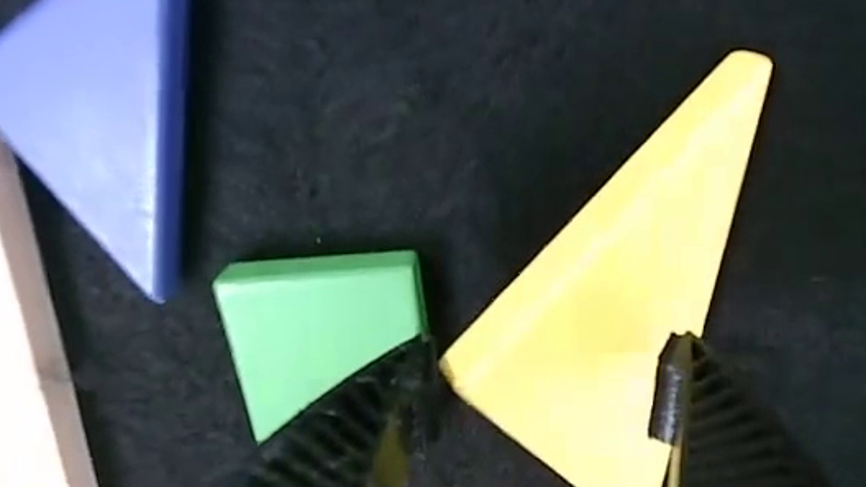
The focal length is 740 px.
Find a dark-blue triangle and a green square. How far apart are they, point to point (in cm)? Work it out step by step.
Dark-blue triangle: pixel (107, 77), depth ≈ 11.1 cm
Green square: pixel (317, 328), depth ≈ 12.7 cm
Difference in the image plane ≈ 4.7 cm
Depth difference = 12.7 - 11.1 = 1.6 cm
Straight-line distance = √(difference in the image plane² + depth difference²) = √(4.7² + 1.6²) = 5.0 cm
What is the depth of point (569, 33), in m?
0.113
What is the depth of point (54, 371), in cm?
14.2
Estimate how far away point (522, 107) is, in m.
0.118
